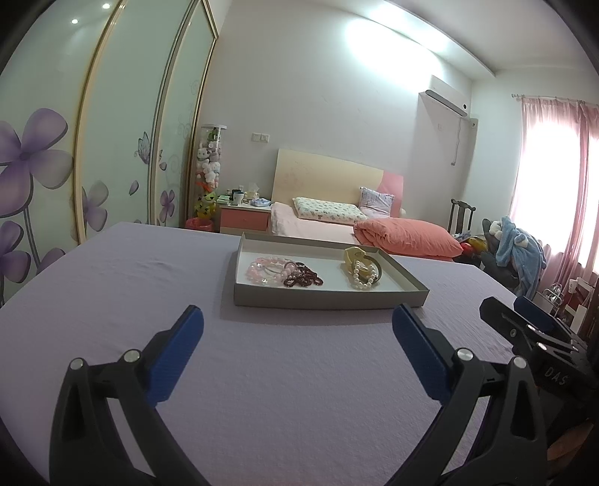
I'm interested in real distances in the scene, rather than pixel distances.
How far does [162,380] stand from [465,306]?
20.60 inches

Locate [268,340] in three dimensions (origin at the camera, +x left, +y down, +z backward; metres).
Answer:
(0.035, 0.112, -0.247)

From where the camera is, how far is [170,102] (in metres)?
1.237

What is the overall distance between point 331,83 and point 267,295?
2496 mm

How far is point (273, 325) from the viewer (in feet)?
0.900

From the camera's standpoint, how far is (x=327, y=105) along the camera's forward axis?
2.090 metres

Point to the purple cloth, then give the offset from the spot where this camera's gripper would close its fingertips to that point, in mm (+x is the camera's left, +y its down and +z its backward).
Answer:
[112,283], offset (282, 26, -130)

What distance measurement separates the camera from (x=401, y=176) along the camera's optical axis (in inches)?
96.43

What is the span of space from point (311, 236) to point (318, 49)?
2077 millimetres

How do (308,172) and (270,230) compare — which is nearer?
(270,230)

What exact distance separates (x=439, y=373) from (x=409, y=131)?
2.942 meters

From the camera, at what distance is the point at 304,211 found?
1.941 m

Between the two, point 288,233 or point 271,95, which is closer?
point 288,233

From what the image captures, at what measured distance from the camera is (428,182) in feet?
8.426

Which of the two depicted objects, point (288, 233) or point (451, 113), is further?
point (451, 113)

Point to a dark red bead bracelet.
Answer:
(303,278)

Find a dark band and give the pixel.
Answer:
(379, 268)

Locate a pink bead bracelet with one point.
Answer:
(261, 269)

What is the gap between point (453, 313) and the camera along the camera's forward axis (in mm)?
356

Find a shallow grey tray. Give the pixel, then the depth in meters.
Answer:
(330, 299), 0.314 meters

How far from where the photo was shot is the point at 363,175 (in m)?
2.354

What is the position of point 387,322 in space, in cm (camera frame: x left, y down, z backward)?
(-13.3, 11.8, -31.3)

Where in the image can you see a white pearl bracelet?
(362, 276)
